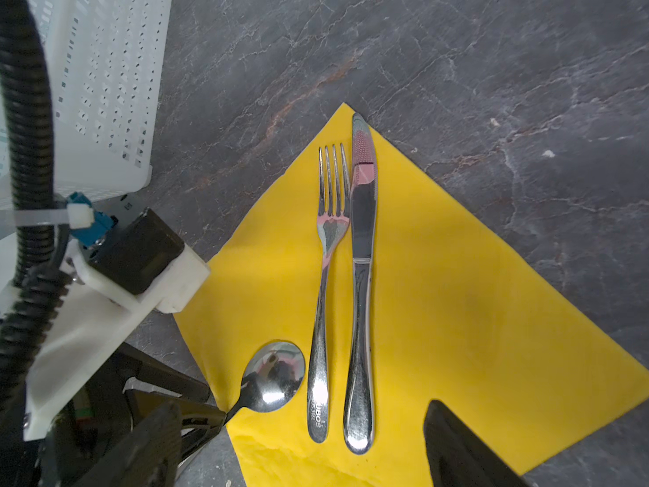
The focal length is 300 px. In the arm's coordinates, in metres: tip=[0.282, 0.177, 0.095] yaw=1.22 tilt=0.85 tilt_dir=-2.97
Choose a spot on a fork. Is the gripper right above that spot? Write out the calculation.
Fork: pixel (334, 219)
Going straight down, the gripper lands at: (371, 384)
Error right in the picture: about -0.018 m
Error up in the picture: about 0.092 m
Picture right, in the arm's axes = (cos(yaw), sin(yaw)) = (cos(1.22), sin(1.22)) = (0.344, 0.939)
Picture up, in the arm's axes = (-sin(yaw), cos(yaw)) = (-0.939, 0.344)
Move = error right * picture right + error up * picture up = -0.018 * (0.344, 0.939) + 0.092 * (-0.939, 0.344) = (-0.093, 0.015) m
Goal = tip + move = (0.282, 0.177) + (-0.093, 0.015) = (0.189, 0.192) m
Length of the move = sqrt((-0.093)^2 + 0.015^2) = 0.094 m
Lined up (within 0.02 m)? 0.094 >= 0.02, so no
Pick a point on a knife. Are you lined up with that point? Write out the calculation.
Knife: pixel (363, 188)
Going straight down, the gripper lands at: (371, 384)
Error right in the picture: about 0.003 m
Error up in the picture: about 0.106 m
Picture right, in the arm's axes = (cos(yaw), sin(yaw)) = (cos(1.22), sin(1.22)) = (0.344, 0.939)
Picture up, in the arm's axes = (-sin(yaw), cos(yaw)) = (-0.939, 0.344)
Move = error right * picture right + error up * picture up = 0.003 * (0.344, 0.939) + 0.106 * (-0.939, 0.344) = (-0.099, 0.039) m
Goal = tip + move = (0.282, 0.177) + (-0.099, 0.039) = (0.183, 0.216) m
Length of the move = sqrt((-0.099)^2 + 0.039^2) = 0.106 m
Lined up (within 0.02 m)? 0.106 >= 0.02, so no
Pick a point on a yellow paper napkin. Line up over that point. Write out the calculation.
Yellow paper napkin: pixel (481, 341)
Going straight down, the gripper lands at: (371, 384)
Error right in the picture: about 0.055 m
Error up in the picture: about 0.022 m
Picture right, in the arm's axes = (cos(yaw), sin(yaw)) = (cos(1.22), sin(1.22)) = (0.344, 0.939)
Picture up, in the arm's axes = (-sin(yaw), cos(yaw)) = (-0.939, 0.344)
Move = error right * picture right + error up * picture up = 0.055 * (0.344, 0.939) + 0.022 * (-0.939, 0.344) = (-0.002, 0.059) m
Goal = tip + move = (0.282, 0.177) + (-0.002, 0.059) = (0.280, 0.236) m
Length of the move = sqrt((-0.002)^2 + 0.059^2) = 0.059 m
Already lined up (within 0.02 m)? 0.059 >= 0.02, so no
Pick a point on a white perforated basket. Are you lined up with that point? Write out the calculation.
White perforated basket: pixel (101, 37)
Going straight down, the gripper lands at: (371, 384)
Error right in the picture: about -0.206 m
Error up in the picture: about 0.264 m
Picture right, in the arm's axes = (cos(yaw), sin(yaw)) = (cos(1.22), sin(1.22)) = (0.344, 0.939)
Picture up, in the arm's axes = (-sin(yaw), cos(yaw)) = (-0.939, 0.344)
Move = error right * picture right + error up * picture up = -0.206 * (0.344, 0.939) + 0.264 * (-0.939, 0.344) = (-0.319, -0.103) m
Goal = tip + move = (0.282, 0.177) + (-0.319, -0.103) = (-0.037, 0.074) m
Length of the move = sqrt((-0.319)^2 + (-0.103)^2) = 0.335 m
Lined up (within 0.02 m)? 0.335 >= 0.02, so no
